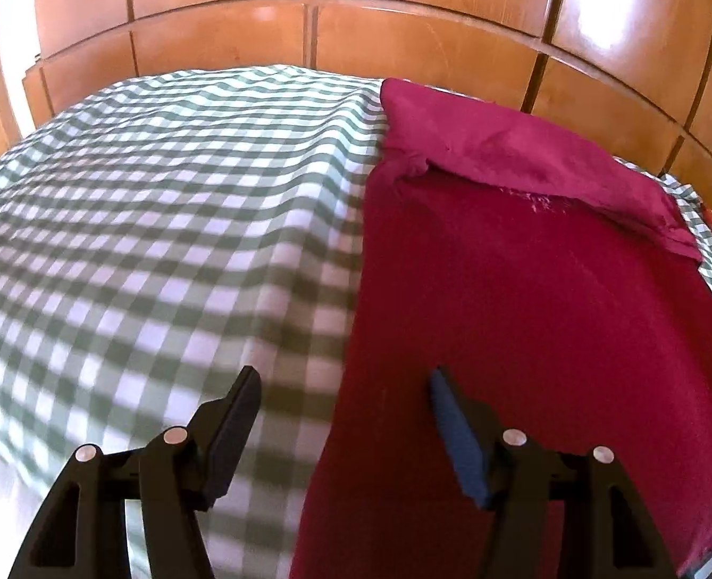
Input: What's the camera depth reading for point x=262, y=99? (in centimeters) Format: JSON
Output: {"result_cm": 35.0}
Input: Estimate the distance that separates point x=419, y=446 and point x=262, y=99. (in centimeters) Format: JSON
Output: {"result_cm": 40.7}
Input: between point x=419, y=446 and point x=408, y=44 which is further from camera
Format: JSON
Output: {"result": "point x=408, y=44"}
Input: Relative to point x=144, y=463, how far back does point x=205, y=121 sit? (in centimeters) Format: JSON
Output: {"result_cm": 24.8}
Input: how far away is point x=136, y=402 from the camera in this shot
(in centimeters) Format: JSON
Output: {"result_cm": 11.4}
